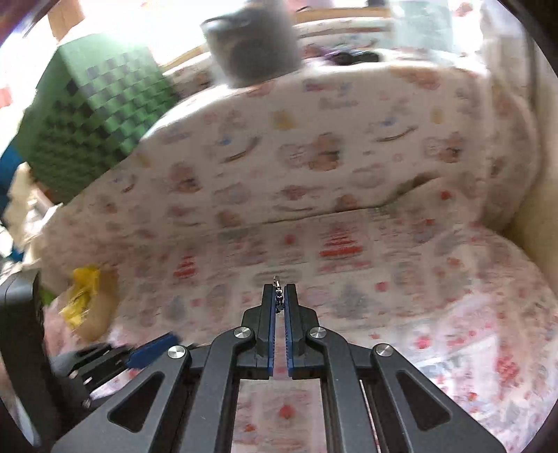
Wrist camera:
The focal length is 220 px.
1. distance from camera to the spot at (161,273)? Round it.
around 10 inches
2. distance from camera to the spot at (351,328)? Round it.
around 6 inches
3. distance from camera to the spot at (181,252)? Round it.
around 10 inches
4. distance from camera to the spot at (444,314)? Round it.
around 5 inches
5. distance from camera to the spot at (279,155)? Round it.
around 7 inches
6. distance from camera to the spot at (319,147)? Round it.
around 6 inches
